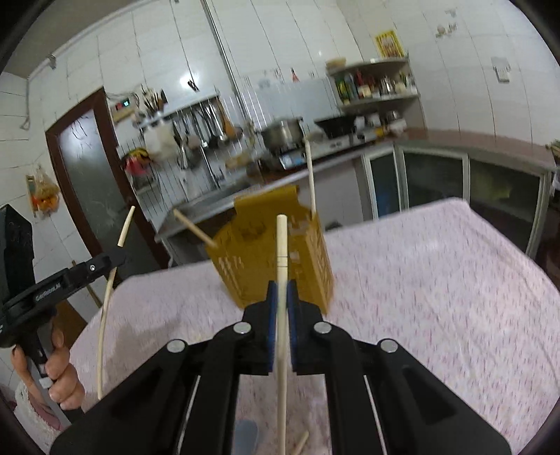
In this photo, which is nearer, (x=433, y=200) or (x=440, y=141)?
(x=440, y=141)

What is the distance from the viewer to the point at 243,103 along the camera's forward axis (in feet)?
4.329

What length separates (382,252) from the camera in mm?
342

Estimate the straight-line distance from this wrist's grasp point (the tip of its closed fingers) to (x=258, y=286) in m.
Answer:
0.172

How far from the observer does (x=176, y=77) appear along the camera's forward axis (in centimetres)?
110.6

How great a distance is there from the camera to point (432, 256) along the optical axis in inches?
11.11

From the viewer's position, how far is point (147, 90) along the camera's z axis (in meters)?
1.044

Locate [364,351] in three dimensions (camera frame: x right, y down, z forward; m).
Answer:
(0.032, 0.046, 0.068)

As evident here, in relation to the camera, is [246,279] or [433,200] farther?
[433,200]

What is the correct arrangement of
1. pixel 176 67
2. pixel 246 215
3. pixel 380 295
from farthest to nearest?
pixel 176 67, pixel 246 215, pixel 380 295

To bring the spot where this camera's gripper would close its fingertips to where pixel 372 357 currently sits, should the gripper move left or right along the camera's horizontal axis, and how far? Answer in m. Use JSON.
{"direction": "right", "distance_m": 0.033}

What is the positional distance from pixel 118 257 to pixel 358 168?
1.292 metres

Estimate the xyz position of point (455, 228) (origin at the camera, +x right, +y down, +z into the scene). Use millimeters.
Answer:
(328, -2, 307)

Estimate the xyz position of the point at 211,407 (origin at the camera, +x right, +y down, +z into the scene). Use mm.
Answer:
(-18, 47, 41)

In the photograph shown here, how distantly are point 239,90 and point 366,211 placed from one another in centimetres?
123.0

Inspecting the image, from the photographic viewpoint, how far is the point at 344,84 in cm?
146.0

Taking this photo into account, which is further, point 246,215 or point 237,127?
point 237,127

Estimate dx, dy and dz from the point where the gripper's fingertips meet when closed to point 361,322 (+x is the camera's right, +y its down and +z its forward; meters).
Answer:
(0.101, 0.080, 0.111)

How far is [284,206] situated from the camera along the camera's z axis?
0.302 meters

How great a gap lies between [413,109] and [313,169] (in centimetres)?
125.0

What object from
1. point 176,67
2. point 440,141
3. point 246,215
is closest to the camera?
point 246,215

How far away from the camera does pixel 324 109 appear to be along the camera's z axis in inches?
61.91

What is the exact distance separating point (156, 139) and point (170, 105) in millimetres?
283

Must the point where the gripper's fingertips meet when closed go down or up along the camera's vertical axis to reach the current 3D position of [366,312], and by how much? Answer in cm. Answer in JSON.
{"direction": "down", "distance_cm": 7.1}

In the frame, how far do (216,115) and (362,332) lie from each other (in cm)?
143.9

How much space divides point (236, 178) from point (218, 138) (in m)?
0.317

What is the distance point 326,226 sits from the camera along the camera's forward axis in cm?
129.0
